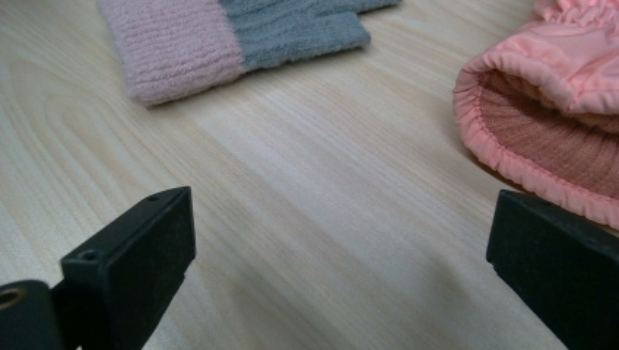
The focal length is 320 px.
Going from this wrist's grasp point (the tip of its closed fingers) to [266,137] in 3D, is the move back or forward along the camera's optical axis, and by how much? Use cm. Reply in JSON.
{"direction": "forward", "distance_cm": 2.8}

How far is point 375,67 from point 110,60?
13.8 centimetres

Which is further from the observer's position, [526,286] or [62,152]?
[62,152]

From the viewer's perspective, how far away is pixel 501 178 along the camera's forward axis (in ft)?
0.420

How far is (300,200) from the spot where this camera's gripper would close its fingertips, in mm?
18

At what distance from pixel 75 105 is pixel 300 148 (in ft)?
0.366

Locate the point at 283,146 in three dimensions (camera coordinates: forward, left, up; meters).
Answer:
(0.138, 0.011, 0.012)

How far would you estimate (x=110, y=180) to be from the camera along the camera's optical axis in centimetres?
13.2

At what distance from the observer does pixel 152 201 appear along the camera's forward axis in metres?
0.075

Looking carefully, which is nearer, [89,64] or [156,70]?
[156,70]

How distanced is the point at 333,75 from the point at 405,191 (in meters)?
0.069

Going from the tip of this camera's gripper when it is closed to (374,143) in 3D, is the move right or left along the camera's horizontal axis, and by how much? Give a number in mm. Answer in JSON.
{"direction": "right", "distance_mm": 19}

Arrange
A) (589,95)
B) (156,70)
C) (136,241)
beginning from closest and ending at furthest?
(136,241), (589,95), (156,70)

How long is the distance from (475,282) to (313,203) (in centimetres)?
6.4

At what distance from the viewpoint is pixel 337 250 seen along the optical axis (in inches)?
4.55

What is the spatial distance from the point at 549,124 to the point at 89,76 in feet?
0.673

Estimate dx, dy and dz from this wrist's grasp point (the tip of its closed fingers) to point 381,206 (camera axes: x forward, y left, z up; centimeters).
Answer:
(1.1, -1.9, -0.6)

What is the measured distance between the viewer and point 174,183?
0.130m

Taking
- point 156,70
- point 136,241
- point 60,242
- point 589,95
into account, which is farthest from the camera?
point 156,70

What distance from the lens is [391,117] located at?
14.4 cm

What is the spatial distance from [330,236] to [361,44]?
0.334ft

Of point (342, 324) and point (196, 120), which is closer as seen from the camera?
point (342, 324)

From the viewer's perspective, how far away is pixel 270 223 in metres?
0.121

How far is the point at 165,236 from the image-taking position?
0.070 m

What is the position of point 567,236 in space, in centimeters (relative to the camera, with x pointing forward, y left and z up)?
(6.5, -5.3, -1.3)

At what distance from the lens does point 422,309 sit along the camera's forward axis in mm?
105

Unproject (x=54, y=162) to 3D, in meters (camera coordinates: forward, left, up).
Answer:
(0.136, 0.110, 0.005)
